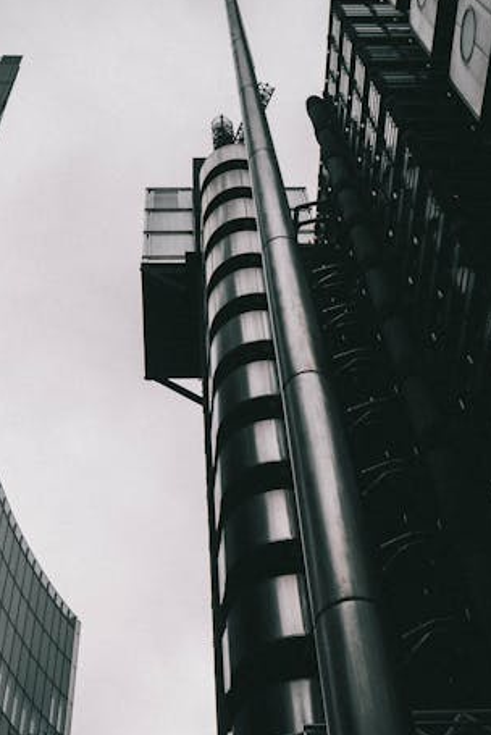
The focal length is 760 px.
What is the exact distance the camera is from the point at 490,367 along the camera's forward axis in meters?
20.8

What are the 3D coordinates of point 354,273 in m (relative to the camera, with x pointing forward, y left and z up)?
(35.33, -4.90, 4.17)

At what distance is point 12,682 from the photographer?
59.3 m

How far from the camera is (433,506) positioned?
24.8m

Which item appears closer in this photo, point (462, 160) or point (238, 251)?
point (462, 160)

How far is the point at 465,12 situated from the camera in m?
14.4

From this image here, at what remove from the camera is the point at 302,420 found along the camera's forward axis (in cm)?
625

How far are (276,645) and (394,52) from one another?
26.2 m

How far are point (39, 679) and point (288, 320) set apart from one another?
66.8 m

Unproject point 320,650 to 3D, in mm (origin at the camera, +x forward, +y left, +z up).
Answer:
(4770, -486, -1822)

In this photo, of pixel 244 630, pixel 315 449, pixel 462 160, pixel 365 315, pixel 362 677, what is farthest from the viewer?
pixel 365 315

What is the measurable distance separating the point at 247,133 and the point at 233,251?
25.1 meters

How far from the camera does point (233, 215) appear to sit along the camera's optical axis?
38.6m

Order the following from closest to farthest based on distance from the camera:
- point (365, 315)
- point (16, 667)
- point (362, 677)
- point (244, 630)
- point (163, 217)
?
point (362, 677)
point (244, 630)
point (365, 315)
point (163, 217)
point (16, 667)

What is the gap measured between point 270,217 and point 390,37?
103ft

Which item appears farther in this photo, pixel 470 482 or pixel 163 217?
pixel 163 217

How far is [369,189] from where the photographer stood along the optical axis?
35.4 meters

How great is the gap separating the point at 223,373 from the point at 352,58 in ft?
53.9

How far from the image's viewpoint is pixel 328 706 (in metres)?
4.39

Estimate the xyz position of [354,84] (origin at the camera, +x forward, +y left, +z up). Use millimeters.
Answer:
(36671, -4942, 12897)

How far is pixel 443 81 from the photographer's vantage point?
31.8m

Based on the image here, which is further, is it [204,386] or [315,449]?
[204,386]

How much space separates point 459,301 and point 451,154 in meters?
6.16
